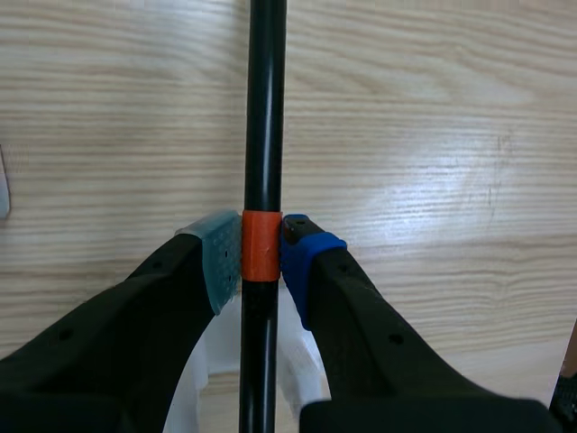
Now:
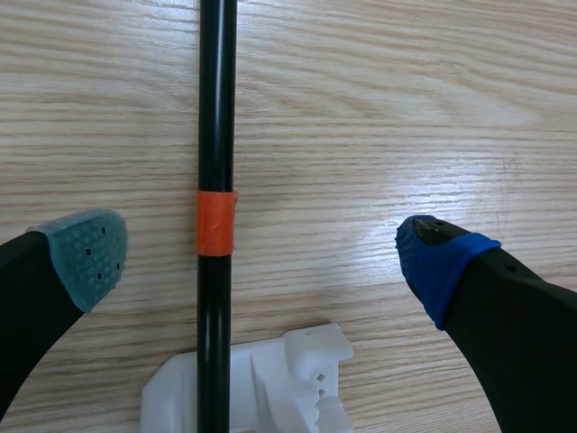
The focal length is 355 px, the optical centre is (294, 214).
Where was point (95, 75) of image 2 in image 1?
[133, 50]
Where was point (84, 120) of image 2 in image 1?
[123, 90]
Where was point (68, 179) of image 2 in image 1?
[109, 143]
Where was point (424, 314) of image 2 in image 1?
[417, 275]
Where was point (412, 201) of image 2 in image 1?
[411, 172]
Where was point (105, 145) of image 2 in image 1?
[141, 113]
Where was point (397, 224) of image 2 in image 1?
[395, 192]
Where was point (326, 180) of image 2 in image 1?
[334, 150]
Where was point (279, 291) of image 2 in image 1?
hidden
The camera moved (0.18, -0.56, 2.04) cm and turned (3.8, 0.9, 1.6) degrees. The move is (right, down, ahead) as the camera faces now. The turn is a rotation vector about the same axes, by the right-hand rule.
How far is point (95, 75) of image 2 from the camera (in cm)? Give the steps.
In image 1: (133, 50)
Lens distortion: small
Corrected for the turn = (133, 50) rotated by (-3.8, -0.9, -1.6) degrees = (127, 81)
Disparity in x = 127 - 95 = 32 px
Pixels from centre = 127 - 294 = -167 px
Depth = (focal length * move right - pixels from centre * move ahead) / disparity = (355 * 0.18 - (-167) * 2.04) / 32 = (63.9 - (-340.68)) / 32 = 404.58 / 32 = 12.6 cm
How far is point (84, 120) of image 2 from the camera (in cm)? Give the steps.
In image 1: (123, 90)
Lens distortion: small
Corrected for the turn = (123, 90) rotated by (-3.8, -0.9, -1.6) degrees = (117, 120)
Disparity in x = 117 - 84 = 33 px
Pixels from centre = 117 - 294 = -177 px
Depth = (focal length * move right - pixels from centre * move ahead) / disparity = (355 * 0.18 - (-177) * 2.04) / 33 = (63.9 - (-361.08)) / 33 = 424.98 / 33 = 12.9 cm
